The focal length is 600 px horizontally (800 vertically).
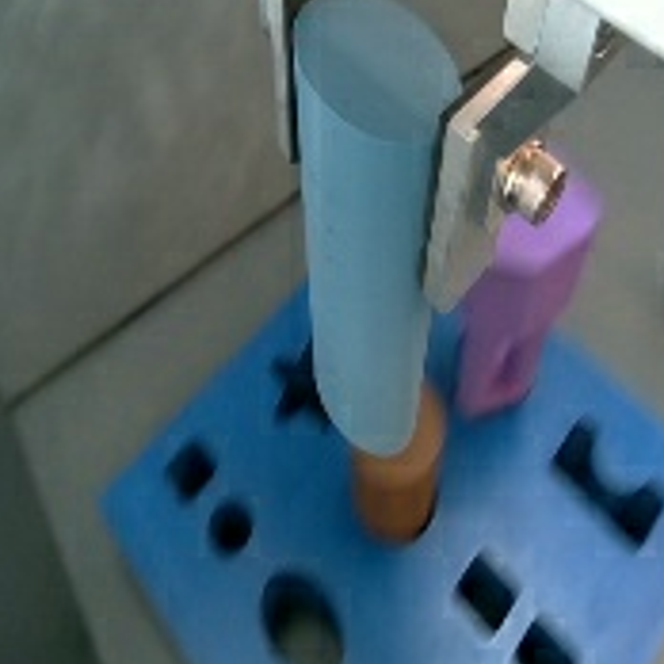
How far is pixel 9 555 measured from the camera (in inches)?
11.97

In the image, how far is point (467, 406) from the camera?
0.314 m

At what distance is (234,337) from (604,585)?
0.817ft

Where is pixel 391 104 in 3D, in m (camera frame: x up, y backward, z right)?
(0.035, -0.123, 0.012)

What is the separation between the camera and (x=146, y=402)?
38.9 cm

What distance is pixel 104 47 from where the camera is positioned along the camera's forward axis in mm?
393

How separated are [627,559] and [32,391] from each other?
360mm

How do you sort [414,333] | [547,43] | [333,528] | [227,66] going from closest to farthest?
[547,43]
[414,333]
[333,528]
[227,66]

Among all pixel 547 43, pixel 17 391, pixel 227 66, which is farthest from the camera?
pixel 227 66

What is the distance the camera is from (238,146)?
43.6 centimetres

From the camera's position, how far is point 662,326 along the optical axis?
0.398 metres

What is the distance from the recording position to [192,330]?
41.2 centimetres

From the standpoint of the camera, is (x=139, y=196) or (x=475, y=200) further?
(x=139, y=196)

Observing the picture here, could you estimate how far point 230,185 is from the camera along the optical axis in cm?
43.6

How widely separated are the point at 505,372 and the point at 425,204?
18.6 centimetres

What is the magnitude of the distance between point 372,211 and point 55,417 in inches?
12.68

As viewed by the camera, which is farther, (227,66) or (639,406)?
(227,66)

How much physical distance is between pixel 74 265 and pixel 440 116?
339 mm

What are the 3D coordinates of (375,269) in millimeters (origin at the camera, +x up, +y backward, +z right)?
(11, -143, 11)

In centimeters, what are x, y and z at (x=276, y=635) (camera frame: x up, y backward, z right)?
(-12.0, -31.7, -2.9)

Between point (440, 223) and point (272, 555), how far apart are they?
0.649ft

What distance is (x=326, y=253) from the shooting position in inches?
5.86

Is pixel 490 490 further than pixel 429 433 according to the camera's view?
Yes
